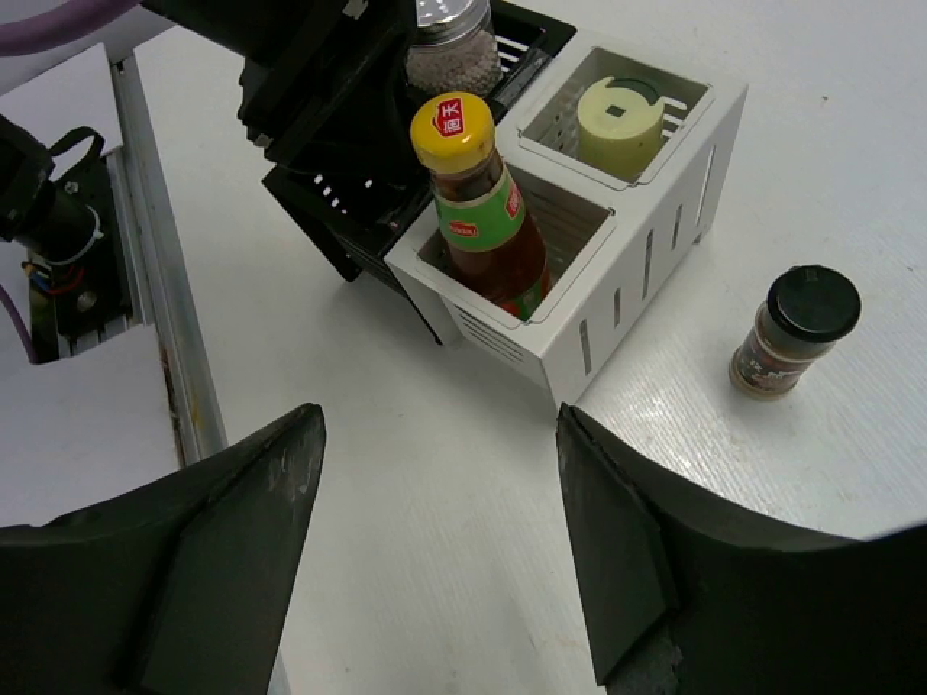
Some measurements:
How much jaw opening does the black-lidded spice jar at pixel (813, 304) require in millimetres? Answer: 40 mm
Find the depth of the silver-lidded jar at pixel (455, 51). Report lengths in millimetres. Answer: 320 mm
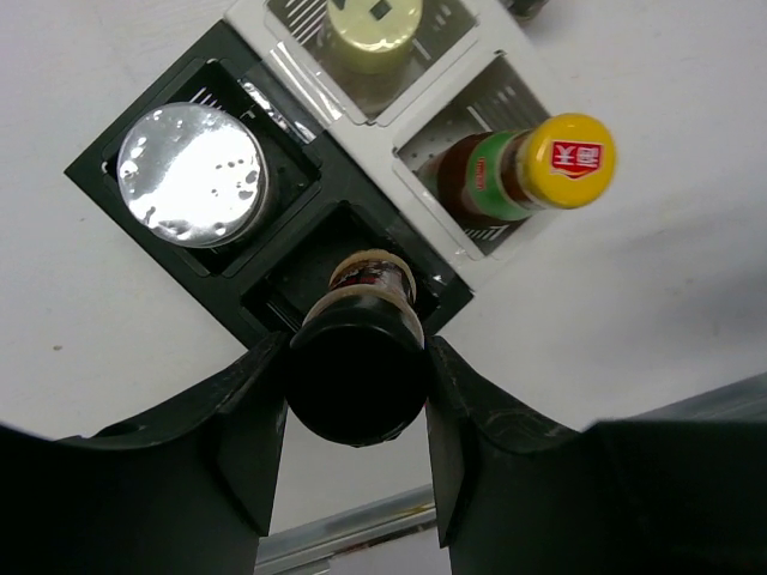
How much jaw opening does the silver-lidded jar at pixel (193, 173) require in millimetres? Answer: 59 mm
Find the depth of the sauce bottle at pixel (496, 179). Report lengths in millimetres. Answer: 195 mm
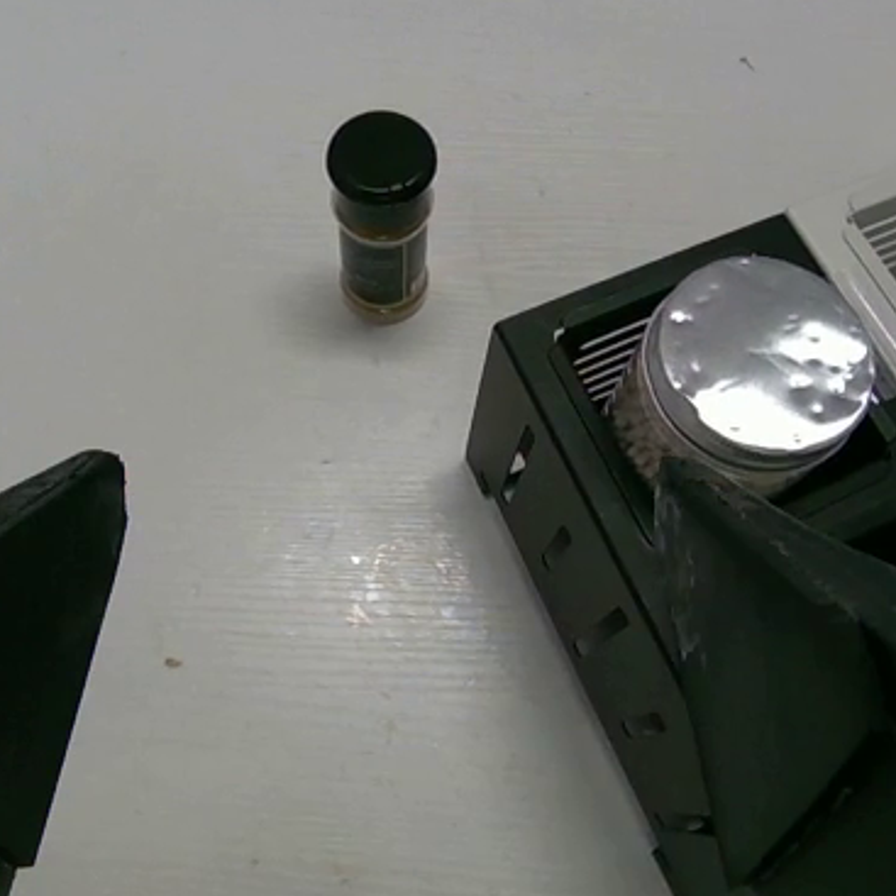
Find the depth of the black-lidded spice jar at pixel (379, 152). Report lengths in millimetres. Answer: 352 mm
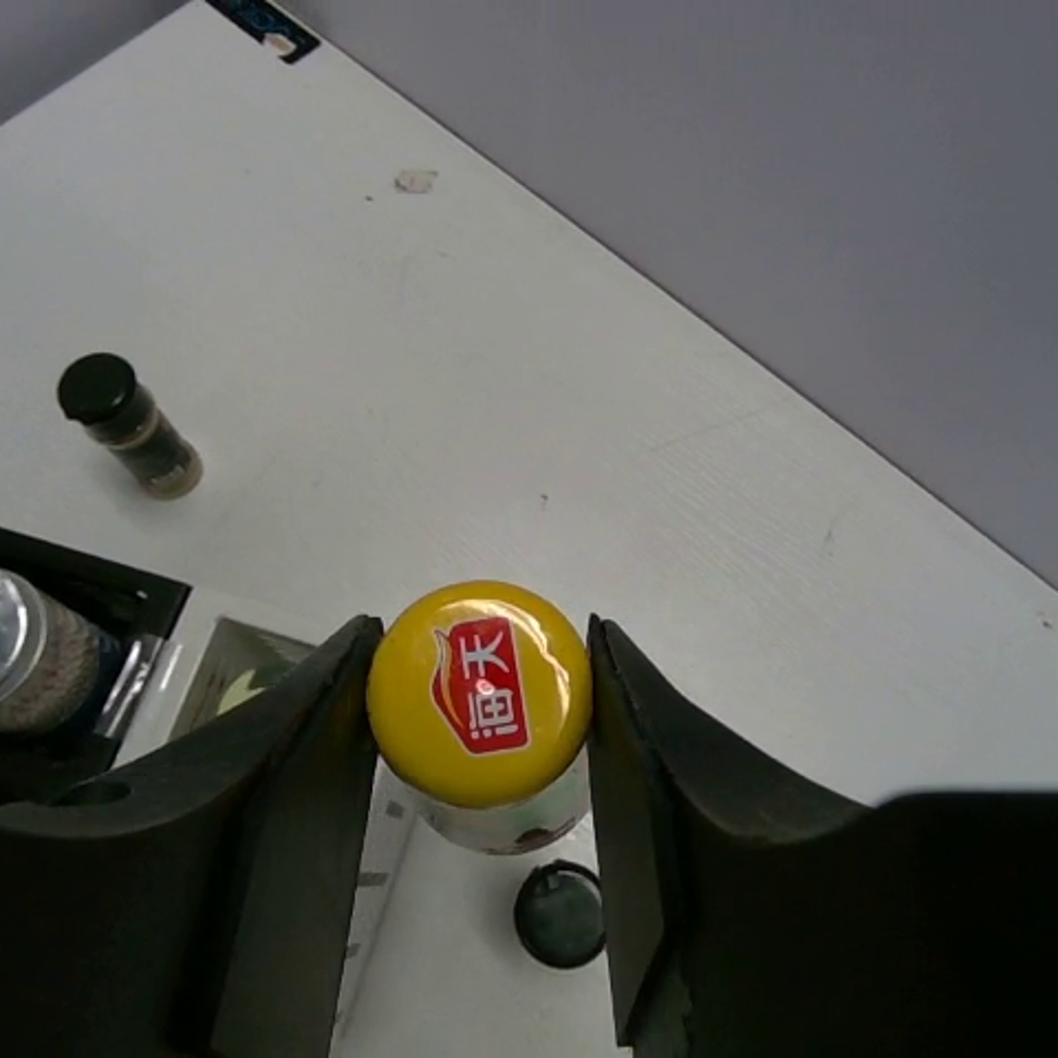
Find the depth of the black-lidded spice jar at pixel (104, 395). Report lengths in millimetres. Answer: 438 mm
